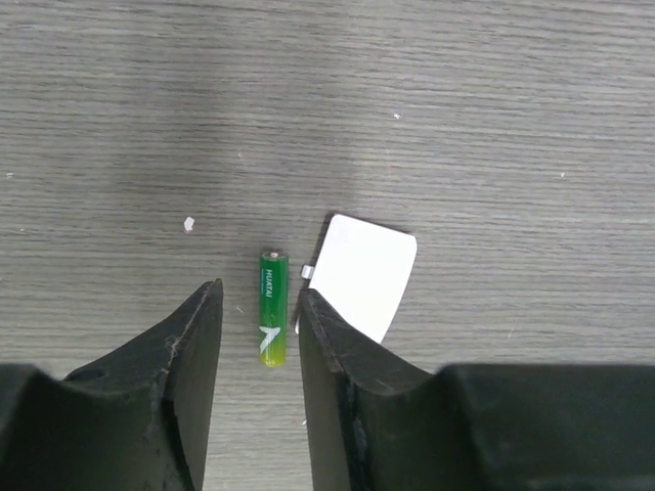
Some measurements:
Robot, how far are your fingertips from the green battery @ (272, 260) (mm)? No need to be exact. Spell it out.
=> fifteen millimetres
